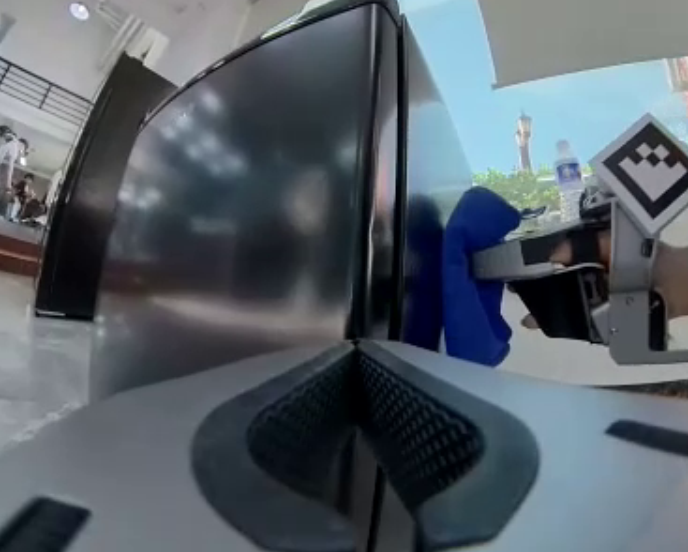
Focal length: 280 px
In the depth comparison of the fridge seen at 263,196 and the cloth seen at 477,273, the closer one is the fridge.
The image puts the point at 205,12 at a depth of 68.6 in.
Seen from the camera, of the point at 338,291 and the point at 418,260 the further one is the point at 418,260.
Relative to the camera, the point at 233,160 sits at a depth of 7.1 in.
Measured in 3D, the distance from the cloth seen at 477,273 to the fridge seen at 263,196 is 7.0 in.
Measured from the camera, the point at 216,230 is 7.1 in away.
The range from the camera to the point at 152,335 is 8.3 in.
